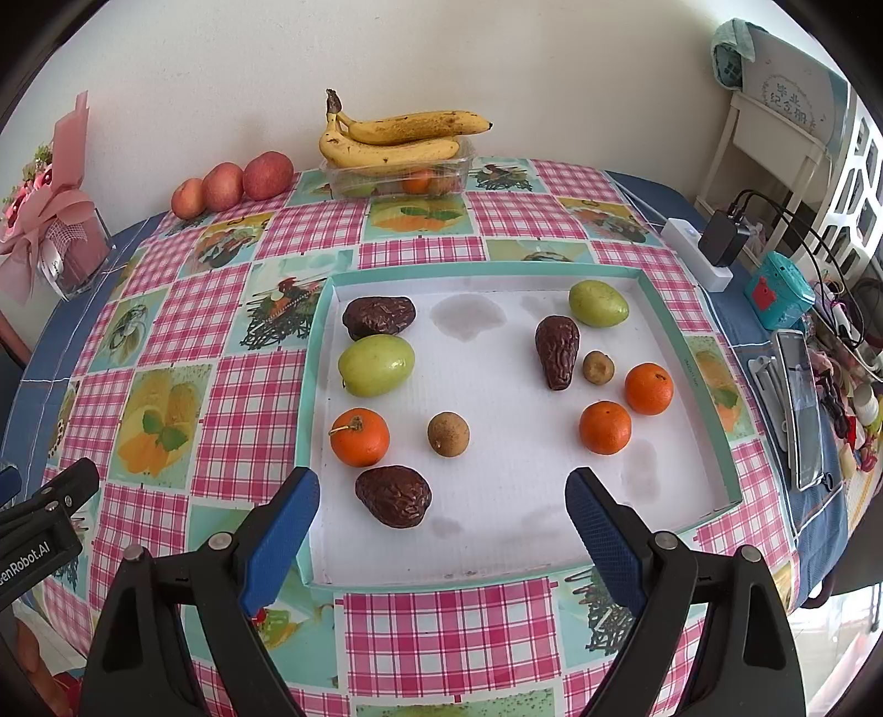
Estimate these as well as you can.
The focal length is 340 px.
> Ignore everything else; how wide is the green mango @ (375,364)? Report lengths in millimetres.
47 mm
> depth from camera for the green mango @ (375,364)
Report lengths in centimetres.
19.7 cm
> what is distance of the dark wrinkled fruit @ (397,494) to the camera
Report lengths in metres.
0.162 m
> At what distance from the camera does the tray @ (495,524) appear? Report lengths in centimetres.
18.0 cm
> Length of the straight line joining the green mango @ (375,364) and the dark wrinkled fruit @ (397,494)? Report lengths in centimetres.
7.6 cm
